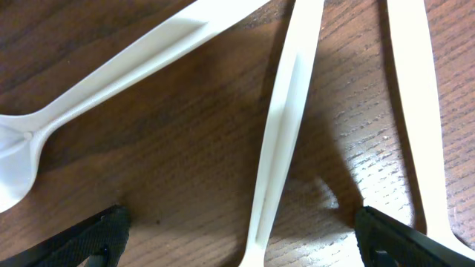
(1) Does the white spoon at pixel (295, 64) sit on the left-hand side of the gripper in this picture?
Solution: Nope
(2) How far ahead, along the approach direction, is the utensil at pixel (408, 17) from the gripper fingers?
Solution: Approx. 0.015m
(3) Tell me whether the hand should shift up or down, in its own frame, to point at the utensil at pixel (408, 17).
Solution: Up
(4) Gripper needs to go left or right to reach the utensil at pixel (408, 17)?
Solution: Right
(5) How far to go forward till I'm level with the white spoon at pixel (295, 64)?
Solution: Approx. 0.012m
